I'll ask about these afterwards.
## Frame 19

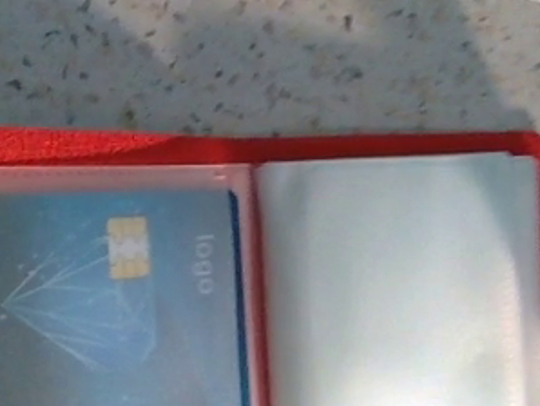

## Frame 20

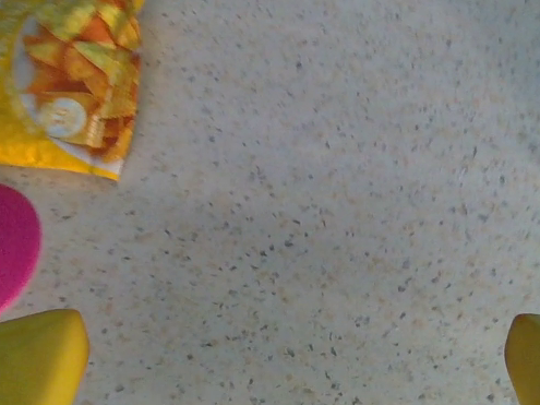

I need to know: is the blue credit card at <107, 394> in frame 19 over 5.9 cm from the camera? yes
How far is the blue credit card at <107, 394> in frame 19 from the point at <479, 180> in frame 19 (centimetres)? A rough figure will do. 10 cm
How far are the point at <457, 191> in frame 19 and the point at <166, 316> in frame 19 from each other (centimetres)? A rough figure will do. 8 cm
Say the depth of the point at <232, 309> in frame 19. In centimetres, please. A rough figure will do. 14 cm
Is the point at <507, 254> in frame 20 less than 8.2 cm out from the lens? no
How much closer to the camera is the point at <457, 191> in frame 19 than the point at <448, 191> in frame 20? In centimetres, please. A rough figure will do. 3 cm
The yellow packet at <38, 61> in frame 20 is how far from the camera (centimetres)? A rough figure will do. 21 cm
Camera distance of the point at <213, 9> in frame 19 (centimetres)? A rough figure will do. 15 cm
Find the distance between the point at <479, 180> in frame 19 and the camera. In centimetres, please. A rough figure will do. 17 cm
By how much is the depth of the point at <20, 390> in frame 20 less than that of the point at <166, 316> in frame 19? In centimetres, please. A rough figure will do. 5 cm
